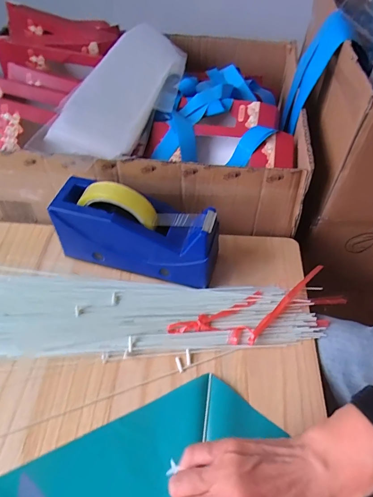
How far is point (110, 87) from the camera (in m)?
0.50
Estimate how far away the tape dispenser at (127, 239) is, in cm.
42.4
